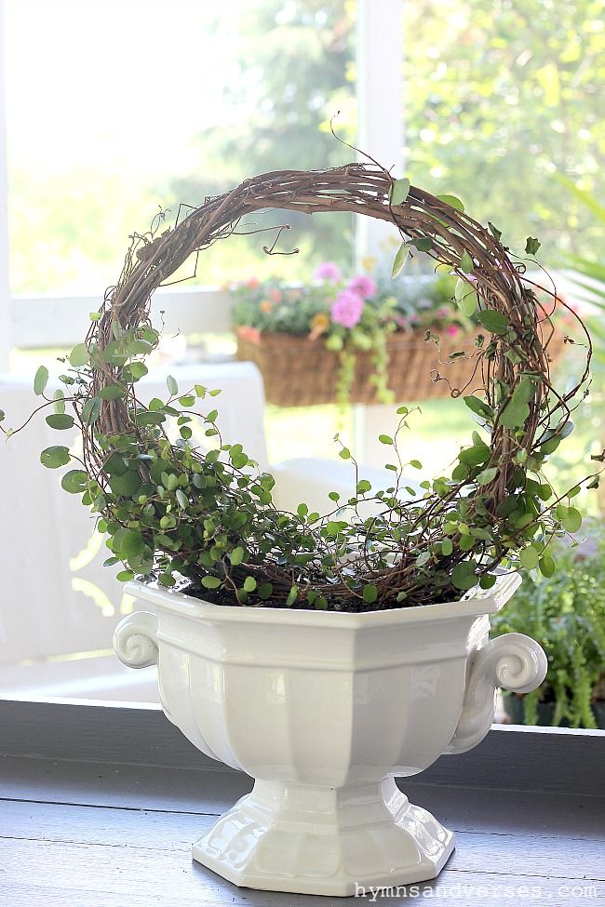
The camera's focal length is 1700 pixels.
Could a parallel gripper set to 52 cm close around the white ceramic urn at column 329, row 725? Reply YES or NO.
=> YES
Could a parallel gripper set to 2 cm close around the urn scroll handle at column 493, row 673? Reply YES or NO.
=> NO
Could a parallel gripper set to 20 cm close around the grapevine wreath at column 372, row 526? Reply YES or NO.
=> NO
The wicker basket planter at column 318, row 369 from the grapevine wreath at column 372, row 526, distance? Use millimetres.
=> 1954
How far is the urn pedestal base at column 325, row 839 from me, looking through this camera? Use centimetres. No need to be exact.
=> 110
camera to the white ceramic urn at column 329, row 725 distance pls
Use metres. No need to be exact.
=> 1.06
